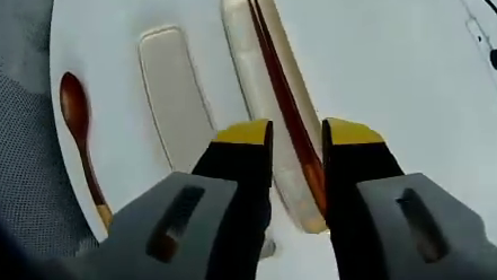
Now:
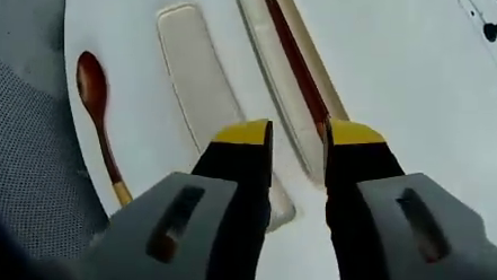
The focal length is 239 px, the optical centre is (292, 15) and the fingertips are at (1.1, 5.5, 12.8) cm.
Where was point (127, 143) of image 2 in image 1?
[110, 163]
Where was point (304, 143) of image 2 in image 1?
[286, 181]
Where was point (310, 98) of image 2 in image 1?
[295, 134]
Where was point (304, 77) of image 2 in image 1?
[290, 109]
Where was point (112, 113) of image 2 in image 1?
[94, 135]
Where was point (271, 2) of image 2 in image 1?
[260, 28]
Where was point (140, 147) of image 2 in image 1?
[121, 168]
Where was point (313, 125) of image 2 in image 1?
[297, 162]
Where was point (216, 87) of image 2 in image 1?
[196, 117]
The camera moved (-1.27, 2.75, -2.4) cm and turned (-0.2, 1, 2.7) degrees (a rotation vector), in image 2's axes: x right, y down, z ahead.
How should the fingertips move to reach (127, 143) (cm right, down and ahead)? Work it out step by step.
Same point in image 1: (110, 163)
Lens distortion: too large to triangulate
Depth ~ 16.0 cm
Right of the camera ~ -15.5 cm
Down from the camera ~ 12.1 cm
Offset = (right, down, depth) - fingertips = (-15.5, 12.1, 16.0) - (1.1, 5.5, 12.8) = (-16.6, 6.6, 3.2) cm
Between the fingers? no
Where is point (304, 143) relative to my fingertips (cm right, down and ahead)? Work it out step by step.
Same point in image 1: (286, 181)
Lens distortion: too large to triangulate
Depth ~ 19.7 cm
Right of the camera ~ 1.1 cm
Down from the camera ~ 11.8 cm
Offset = (right, down, depth) - fingertips = (1.1, 11.8, 19.7) - (1.1, 5.5, 12.8) = (0.0, 6.3, 6.9) cm
Between the fingers? no
